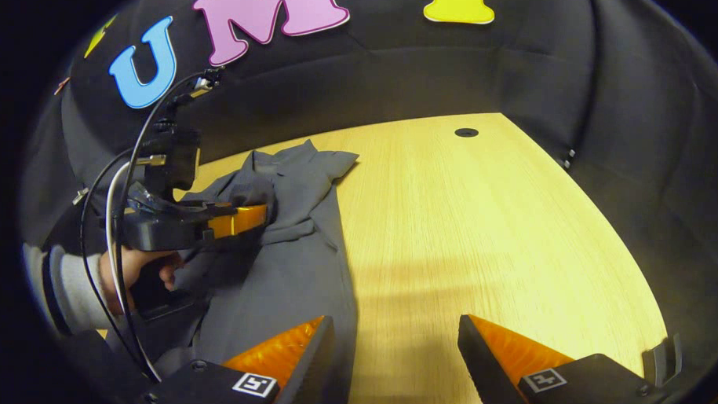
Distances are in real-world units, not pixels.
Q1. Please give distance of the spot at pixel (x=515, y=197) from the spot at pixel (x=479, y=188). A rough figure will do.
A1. 58mm.

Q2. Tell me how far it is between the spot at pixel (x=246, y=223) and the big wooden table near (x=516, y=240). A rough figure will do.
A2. 317mm.

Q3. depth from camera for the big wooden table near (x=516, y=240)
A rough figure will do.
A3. 240mm.

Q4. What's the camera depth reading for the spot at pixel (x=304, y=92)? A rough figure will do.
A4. 568mm.

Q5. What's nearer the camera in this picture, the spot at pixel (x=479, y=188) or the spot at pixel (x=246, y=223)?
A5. The spot at pixel (x=246, y=223).

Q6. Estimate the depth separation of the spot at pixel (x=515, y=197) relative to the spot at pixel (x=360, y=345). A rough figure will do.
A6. 107mm.

